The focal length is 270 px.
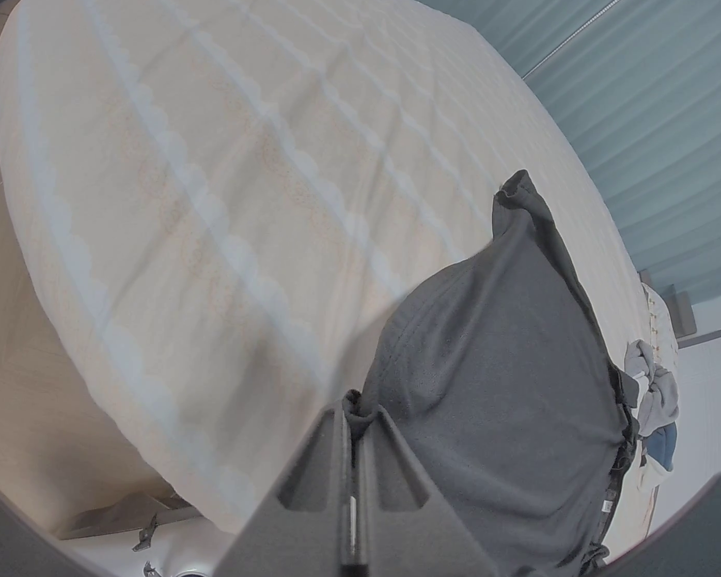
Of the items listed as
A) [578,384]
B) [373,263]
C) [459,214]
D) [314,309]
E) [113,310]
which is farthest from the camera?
[578,384]

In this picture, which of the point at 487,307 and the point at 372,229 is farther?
the point at 487,307

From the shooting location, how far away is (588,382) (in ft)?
0.972

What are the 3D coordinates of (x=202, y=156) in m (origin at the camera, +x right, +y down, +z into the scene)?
(-0.096, -0.079, 0.135)

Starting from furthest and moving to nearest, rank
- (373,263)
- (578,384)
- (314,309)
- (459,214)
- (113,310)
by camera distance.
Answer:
(578,384)
(459,214)
(373,263)
(314,309)
(113,310)

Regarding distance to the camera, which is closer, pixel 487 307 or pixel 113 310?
pixel 113 310

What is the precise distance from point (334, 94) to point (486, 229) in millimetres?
201

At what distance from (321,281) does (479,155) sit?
28.7 cm

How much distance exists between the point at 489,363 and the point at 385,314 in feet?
0.337

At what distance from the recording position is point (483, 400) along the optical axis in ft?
0.616

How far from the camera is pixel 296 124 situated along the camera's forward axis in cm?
17.7

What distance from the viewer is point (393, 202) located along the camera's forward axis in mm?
206

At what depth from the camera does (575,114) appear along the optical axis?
0.969m

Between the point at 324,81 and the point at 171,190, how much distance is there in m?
0.176

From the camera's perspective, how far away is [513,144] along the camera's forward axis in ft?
1.310

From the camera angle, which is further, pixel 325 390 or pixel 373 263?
pixel 373 263

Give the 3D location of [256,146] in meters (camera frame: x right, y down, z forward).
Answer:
(-0.069, -0.094, 0.156)

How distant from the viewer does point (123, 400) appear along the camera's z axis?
9.6 cm

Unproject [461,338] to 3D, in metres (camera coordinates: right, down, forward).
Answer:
(0.072, 0.036, 0.184)

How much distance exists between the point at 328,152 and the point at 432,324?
14.5 cm

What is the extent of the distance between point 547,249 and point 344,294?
0.293 metres

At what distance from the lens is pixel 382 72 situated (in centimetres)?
26.0

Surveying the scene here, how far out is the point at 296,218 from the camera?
16.0 centimetres
